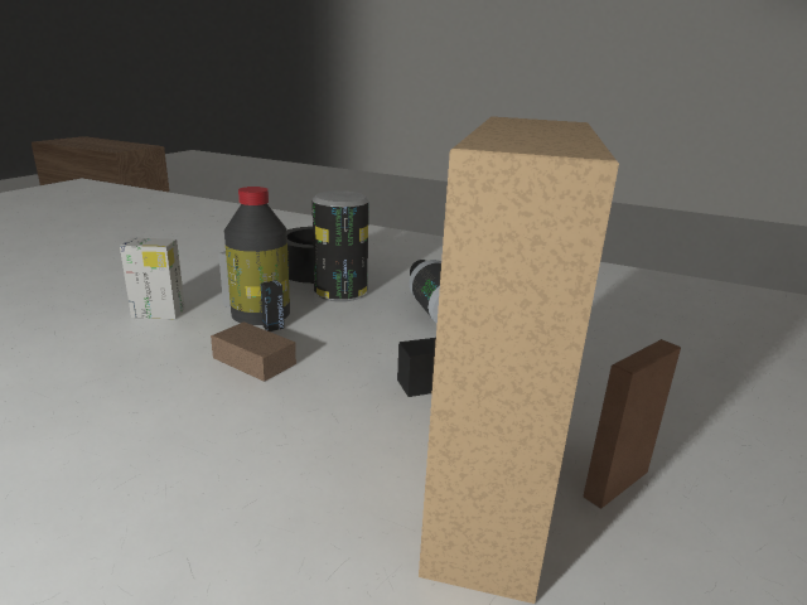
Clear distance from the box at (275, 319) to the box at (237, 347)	0.031 m
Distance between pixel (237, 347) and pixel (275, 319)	0.088 m
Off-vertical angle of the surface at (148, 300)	0 degrees
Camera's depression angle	23 degrees
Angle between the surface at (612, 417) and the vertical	0 degrees
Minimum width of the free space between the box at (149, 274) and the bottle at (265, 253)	0.054 m
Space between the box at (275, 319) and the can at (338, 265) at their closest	0.079 m
